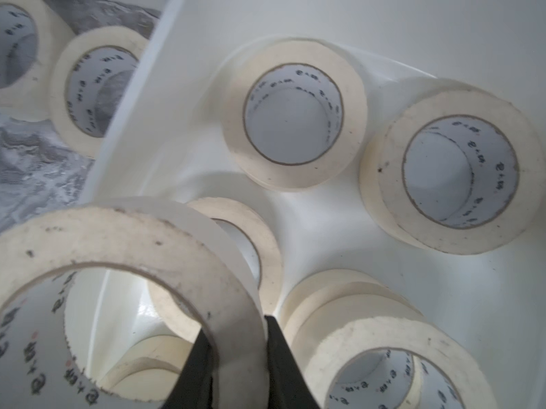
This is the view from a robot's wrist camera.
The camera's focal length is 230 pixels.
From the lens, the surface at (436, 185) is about 23 cm away.
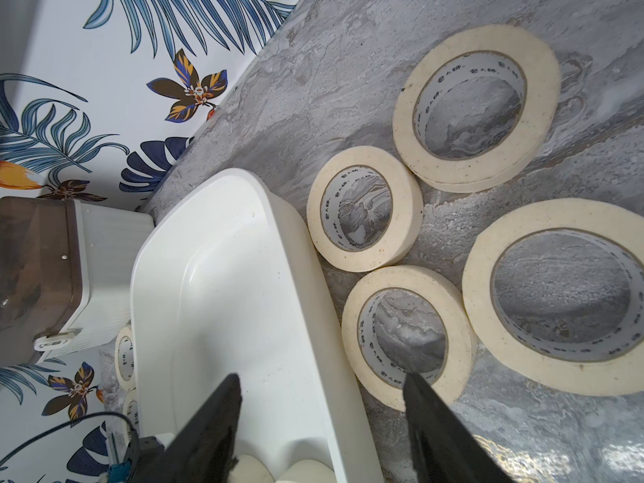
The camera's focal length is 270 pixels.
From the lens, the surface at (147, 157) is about 56 cm away.
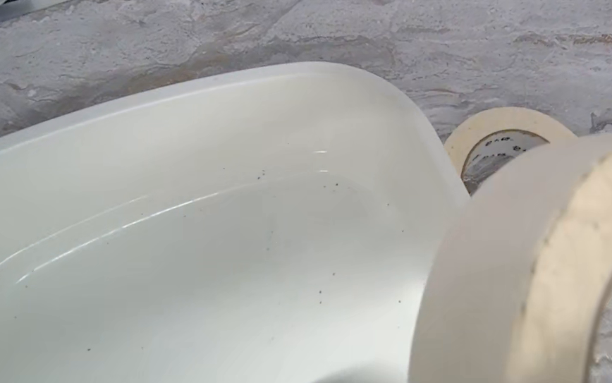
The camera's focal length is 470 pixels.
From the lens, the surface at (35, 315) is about 35 cm away.
